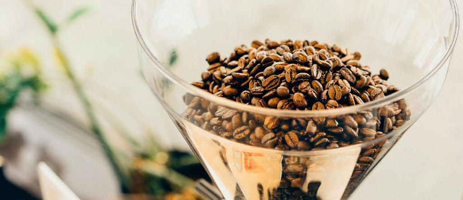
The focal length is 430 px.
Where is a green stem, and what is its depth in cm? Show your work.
Location: (89, 113)
Opposite edges: (51, 33), (128, 191)
Size in pixels = √((128 - 51)² + (191 - 33)²) = 176 px
True size ≈ 19.0 cm
Depth = focal length × true size / size in pixels = 430 × 19.0 / 176 = 46.4 cm
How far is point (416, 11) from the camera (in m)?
0.234
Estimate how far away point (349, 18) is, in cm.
26.1
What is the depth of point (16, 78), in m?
0.515
